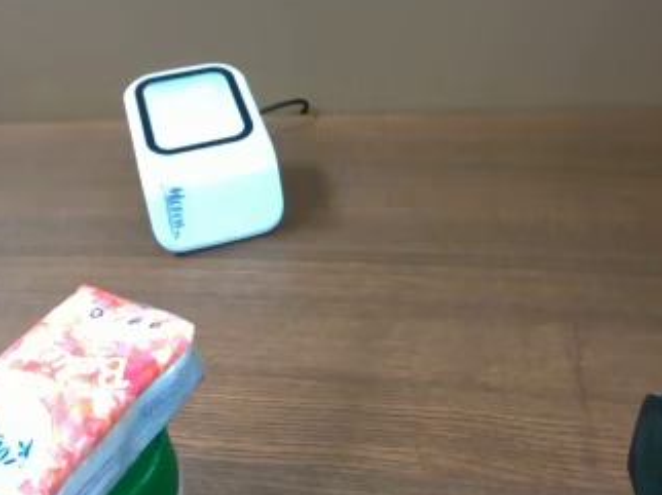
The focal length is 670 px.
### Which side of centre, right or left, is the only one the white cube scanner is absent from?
right

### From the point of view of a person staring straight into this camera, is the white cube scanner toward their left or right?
right

